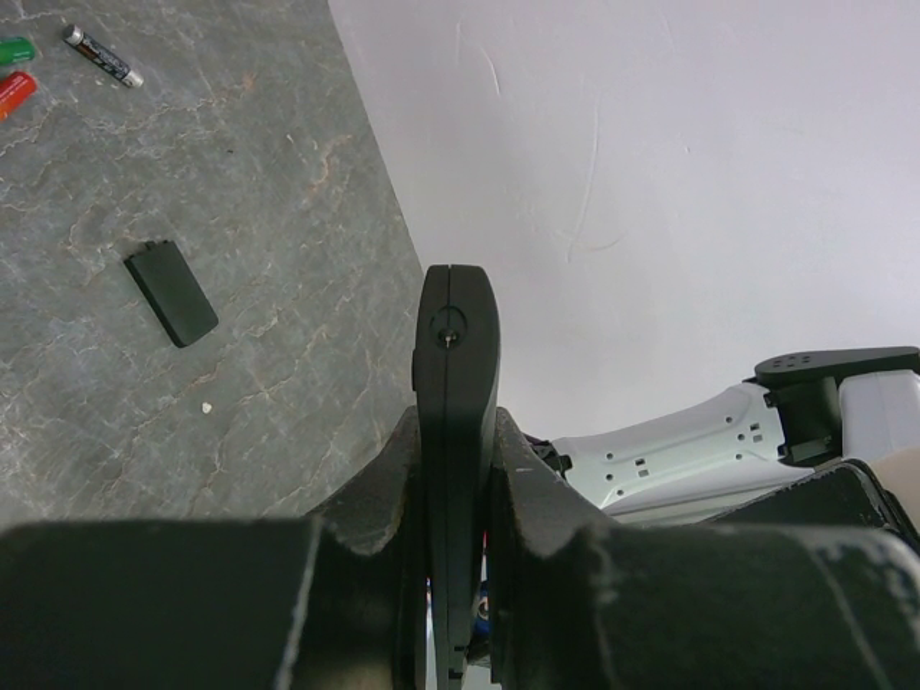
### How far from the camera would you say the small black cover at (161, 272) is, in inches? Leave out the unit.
12.5

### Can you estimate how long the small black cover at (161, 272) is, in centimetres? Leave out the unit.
5.8

